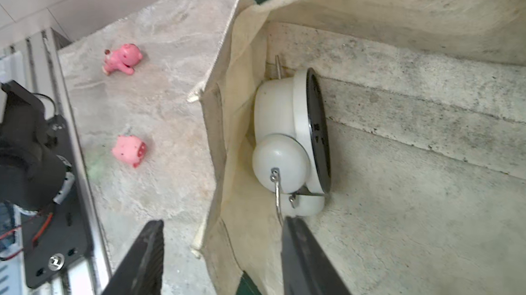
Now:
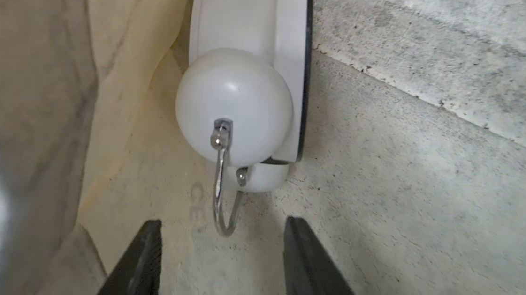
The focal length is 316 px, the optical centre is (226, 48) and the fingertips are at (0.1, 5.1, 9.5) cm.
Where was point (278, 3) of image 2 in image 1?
[293, 107]
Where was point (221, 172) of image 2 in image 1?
[278, 197]
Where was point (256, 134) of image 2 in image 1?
[292, 174]
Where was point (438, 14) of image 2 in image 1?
[405, 91]
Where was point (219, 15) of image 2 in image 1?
[266, 116]
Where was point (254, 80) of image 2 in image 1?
[287, 148]
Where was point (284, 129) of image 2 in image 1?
[306, 170]
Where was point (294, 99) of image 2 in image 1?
[309, 155]
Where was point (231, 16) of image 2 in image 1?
[272, 116]
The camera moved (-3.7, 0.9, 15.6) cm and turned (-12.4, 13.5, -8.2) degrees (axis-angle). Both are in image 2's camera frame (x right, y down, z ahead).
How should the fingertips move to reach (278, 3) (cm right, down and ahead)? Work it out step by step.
Match in image 1: (293, 107)
Lens distortion: small
Corrected for the turn = (293, 107) rotated by (12.4, -13.5, 8.2) degrees = (213, 41)
Parallax in x = 213 - 278 = -65 px
Pixels from centre = 213 - 226 = -13 px
Depth = (focal length * move right - pixels from centre * move ahead) / parallax = (316 * (-3.7) - (-13) * 15.6) / (-65) = (-1169.2 - (-202.8)) / (-65) = -966.4 / (-65) = 14.9 cm
Right of the camera = (x - centre x) * depth / focal length = (278 - 226) * 14.9 / 316 = 2.5 cm
Down from the camera = (y - centre y) * depth / focal length = (3 - 48) * 14.9 / 316 = -2.1 cm
Offset = (right, down, depth) - fingertips = (2.5, -2.1, 14.9) - (0.1, 5.1, 9.5) = (2.4, -7.2, 5.4) cm
Between the fingers? no
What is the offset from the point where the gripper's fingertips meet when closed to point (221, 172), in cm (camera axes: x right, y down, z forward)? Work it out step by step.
Match in image 1: (278, 197)
Lens distortion: small, but non-square pixels can throw off triangulation
Estimated depth: about 14.3 cm
Right of the camera: about -0.2 cm
Down from the camera: about 5.2 cm
Offset = (right, down, depth) - fingertips = (-0.2, 5.2, 14.3) - (0.1, 5.1, 9.5) = (-0.3, 0.1, 4.8) cm
Between the fingers? no
